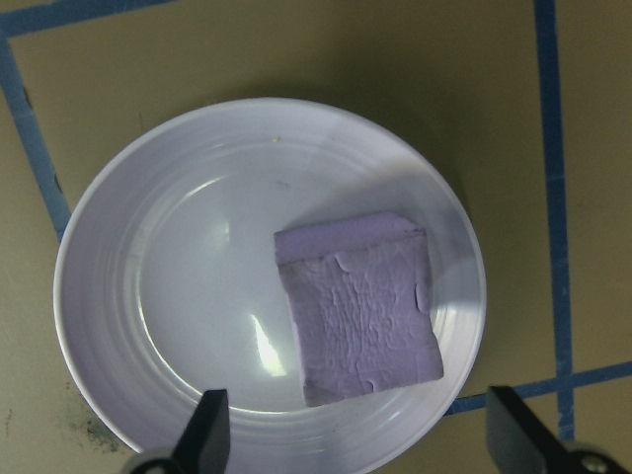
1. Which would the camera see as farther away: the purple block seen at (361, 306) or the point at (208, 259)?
The point at (208, 259) sits farther back.
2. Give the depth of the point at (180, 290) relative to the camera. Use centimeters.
About 22.7 cm.
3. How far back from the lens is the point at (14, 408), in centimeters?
24.4 cm from the camera.
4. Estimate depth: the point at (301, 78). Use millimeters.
Maybe 206 mm.
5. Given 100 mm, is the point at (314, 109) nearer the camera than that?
No.
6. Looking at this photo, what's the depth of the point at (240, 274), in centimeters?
Roughly 22.8 cm from the viewpoint.
